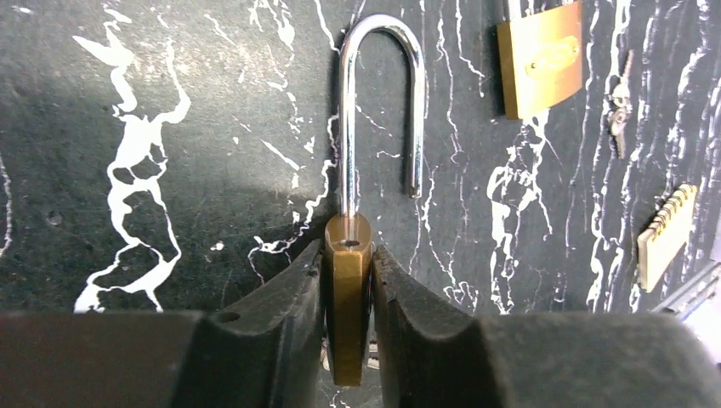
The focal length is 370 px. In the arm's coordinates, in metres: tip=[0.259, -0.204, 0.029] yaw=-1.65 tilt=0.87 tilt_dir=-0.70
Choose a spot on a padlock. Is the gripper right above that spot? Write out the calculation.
Padlock: pixel (539, 37)
Where the gripper would land: (327, 241)
Error right in the picture ≈ 0.117 m
Error up in the picture ≈ 0.097 m
Picture right, in the arm's axes = (cos(yaw), sin(yaw)) = (cos(-1.65), sin(-1.65)) = (-0.079, -0.997)
Picture up, in the arm's axes = (-sin(yaw), cos(yaw)) = (0.997, -0.079)
Move = error right × picture right + error up × picture up = 0.117 × (-0.079, -0.997) + 0.097 × (0.997, -0.079) = (0.087, -0.124) m
New position = tip + move = (0.259, -0.204) + (0.087, -0.124) = (0.346, -0.328) m
Length of the move = √(0.087² + (-0.124)²) = 0.151 m
Lined up (within 0.02 m)? 0.151 ≥ 0.02, so no
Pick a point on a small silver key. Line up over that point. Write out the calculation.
Small silver key: pixel (621, 93)
Where the gripper would land: (327, 241)
Error right in the picture ≈ 0.264 m
Error up in the picture ≈ 0.078 m
Picture right, in the arm's axes = (cos(yaw), sin(yaw)) = (cos(-1.65), sin(-1.65)) = (-0.079, -0.997)
Picture up, in the arm's axes = (-sin(yaw), cos(yaw)) = (0.997, -0.079)
Move = error right × picture right + error up × picture up = 0.264 × (-0.079, -0.997) + 0.078 × (0.997, -0.079) = (0.057, -0.269) m
New position = tip + move = (0.259, -0.204) + (0.057, -0.269) = (0.316, -0.473) m
Length of the move = √(0.057² + (-0.269)²) = 0.275 m
Lined up before moving (within 0.02 m)? 0.275 ≥ 0.02, so no
